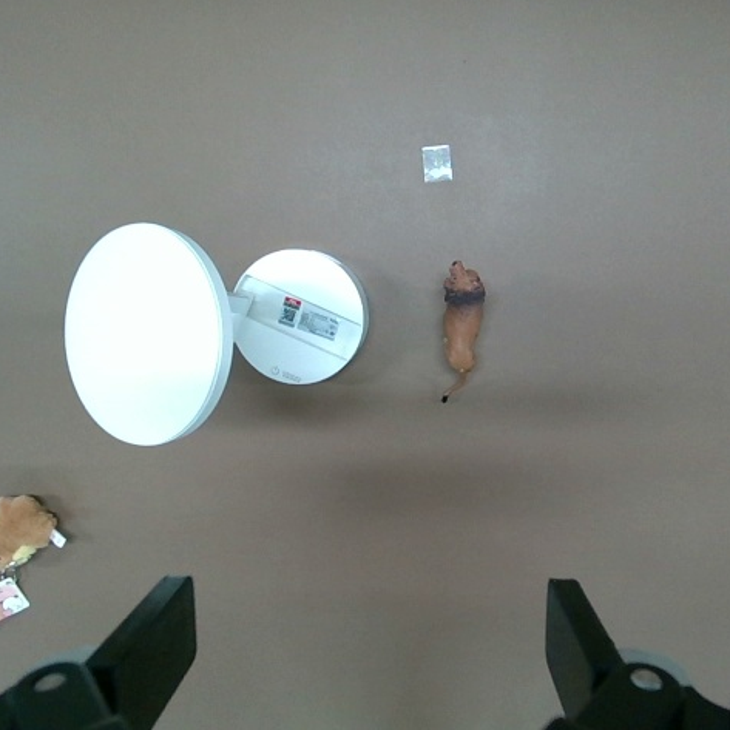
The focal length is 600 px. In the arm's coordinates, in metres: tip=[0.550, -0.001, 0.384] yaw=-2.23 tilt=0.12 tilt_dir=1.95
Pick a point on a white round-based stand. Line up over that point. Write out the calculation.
White round-based stand: pixel (153, 327)
Spot straight below the gripper: (425, 353)
Error right in the image ≈ -0.133 m
Error up in the image ≈ 0.055 m
Image right, in the arm's axes = (cos(yaw), sin(yaw)) = (cos(-2.23), sin(-2.23)) = (-0.612, -0.790)
Image up, in the arm's axes = (-sin(yaw), cos(yaw)) = (0.790, -0.612)
Move = error right * image right + error up * image up = -0.133 * (-0.612, -0.790) + 0.055 * (0.790, -0.612) = (0.125, 0.071) m
New position = tip + move = (0.550, -0.001) + (0.125, 0.071) = (0.675, 0.070) m
Distance to move = sqrt(0.125^2 + 0.071^2) = 0.144 m
Already lined up (within 0.02 m)? 0.144 >= 0.02, so no
